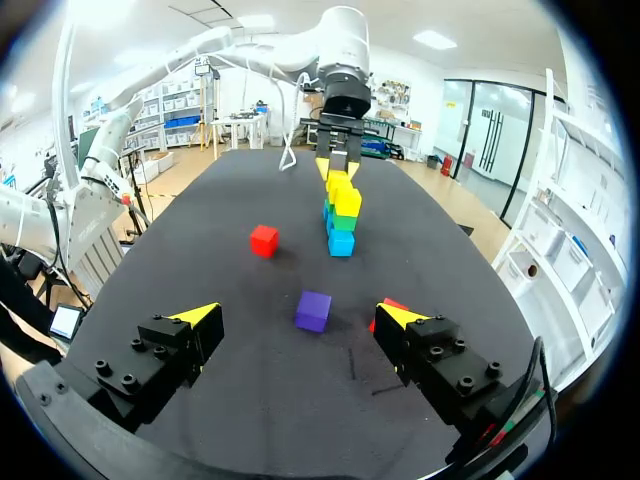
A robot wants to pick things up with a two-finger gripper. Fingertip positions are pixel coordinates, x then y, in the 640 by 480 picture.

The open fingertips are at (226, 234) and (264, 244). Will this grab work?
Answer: No

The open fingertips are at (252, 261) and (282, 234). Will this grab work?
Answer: Yes

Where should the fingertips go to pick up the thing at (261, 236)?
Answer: [[249, 240], [281, 250]]

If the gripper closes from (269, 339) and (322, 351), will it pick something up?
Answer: No

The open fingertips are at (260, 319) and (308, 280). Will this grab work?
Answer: No

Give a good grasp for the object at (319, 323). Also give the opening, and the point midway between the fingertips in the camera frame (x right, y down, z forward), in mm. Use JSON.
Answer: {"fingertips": [[289, 310], [336, 321]], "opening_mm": 51, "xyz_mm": [6, 86, 209]}

